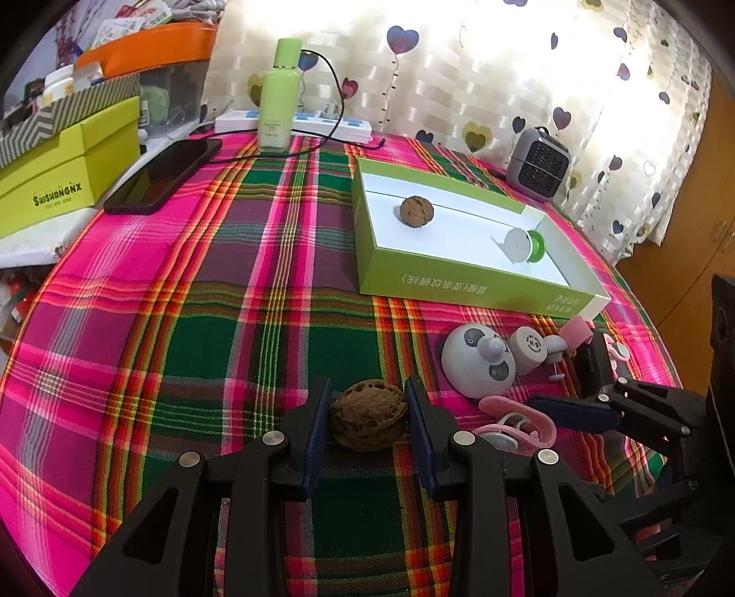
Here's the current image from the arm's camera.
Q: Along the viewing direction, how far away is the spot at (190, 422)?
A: I'd say 10.0 cm.
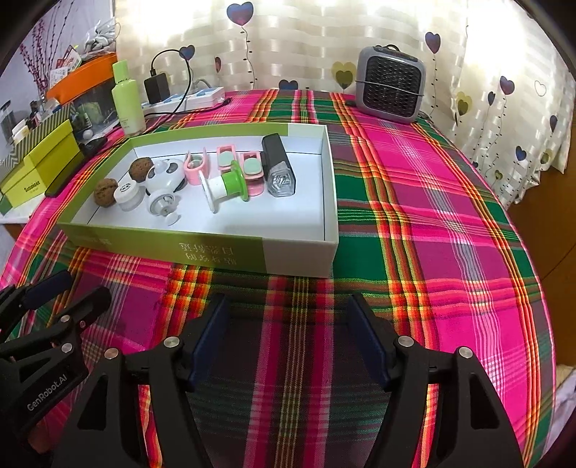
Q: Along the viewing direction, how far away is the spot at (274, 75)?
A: I'd say 40.8 cm.
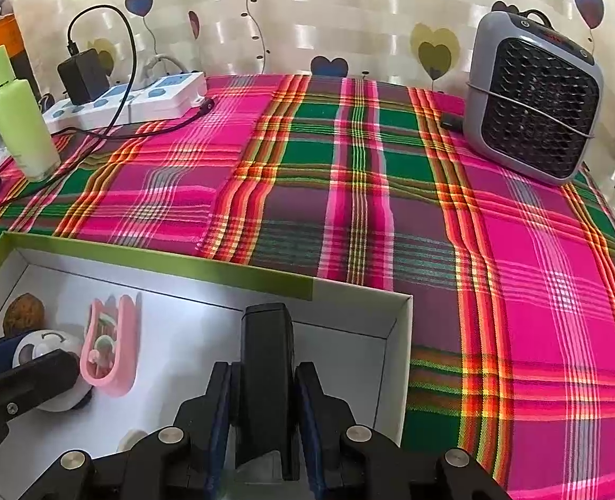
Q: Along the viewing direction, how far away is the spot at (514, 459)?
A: I'd say 10.1 cm.
